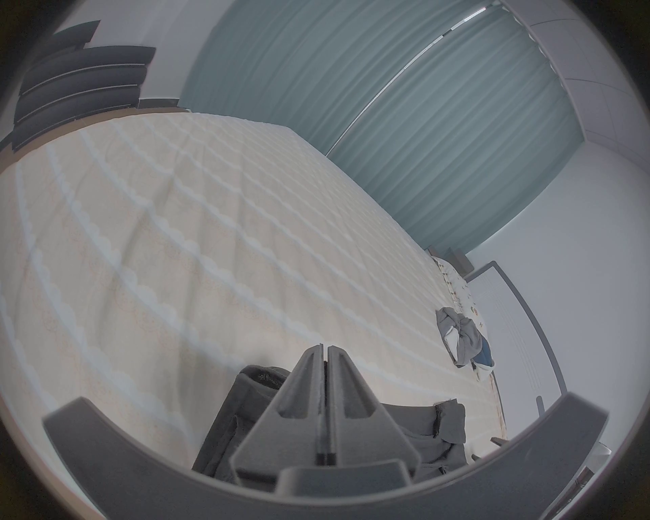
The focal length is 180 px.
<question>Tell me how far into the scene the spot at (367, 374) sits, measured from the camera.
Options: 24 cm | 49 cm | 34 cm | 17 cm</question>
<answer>24 cm</answer>
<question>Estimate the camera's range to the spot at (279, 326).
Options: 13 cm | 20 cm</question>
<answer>20 cm</answer>
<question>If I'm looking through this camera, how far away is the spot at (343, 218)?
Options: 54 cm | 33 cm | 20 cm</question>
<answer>54 cm</answer>
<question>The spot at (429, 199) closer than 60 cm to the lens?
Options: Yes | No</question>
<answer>No</answer>
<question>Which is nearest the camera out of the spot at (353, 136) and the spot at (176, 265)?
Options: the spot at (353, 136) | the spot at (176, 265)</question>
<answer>the spot at (176, 265)</answer>
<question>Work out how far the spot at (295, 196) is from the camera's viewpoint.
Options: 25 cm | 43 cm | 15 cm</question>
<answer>43 cm</answer>
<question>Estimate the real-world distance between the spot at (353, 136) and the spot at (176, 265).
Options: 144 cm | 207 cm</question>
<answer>144 cm</answer>
